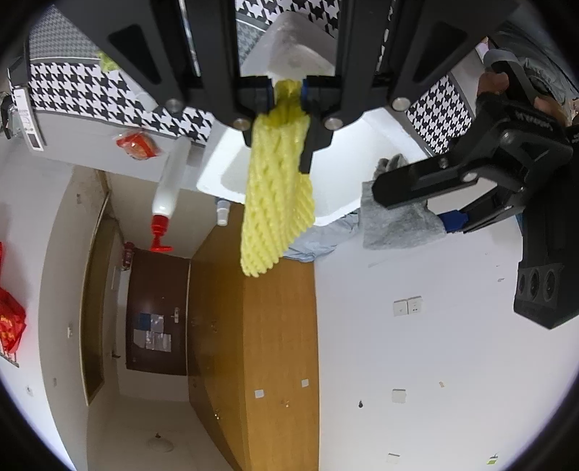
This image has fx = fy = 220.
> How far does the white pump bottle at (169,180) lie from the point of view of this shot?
29.9 centimeters.
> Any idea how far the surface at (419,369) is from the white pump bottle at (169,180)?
128.8 centimeters.
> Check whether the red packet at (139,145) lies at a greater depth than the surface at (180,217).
No.
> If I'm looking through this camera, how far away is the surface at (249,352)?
120.5 centimeters.
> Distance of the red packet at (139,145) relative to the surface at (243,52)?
24.7 centimeters.
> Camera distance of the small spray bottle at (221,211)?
37.5 centimeters.
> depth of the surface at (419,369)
81.3 centimeters.
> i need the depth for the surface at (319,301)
159.9 centimeters.
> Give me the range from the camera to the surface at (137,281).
291.3 centimeters.
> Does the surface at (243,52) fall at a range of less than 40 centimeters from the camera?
Yes.
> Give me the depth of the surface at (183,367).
278.4 centimeters.
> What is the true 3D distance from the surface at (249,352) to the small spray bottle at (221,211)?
117.3 centimeters.
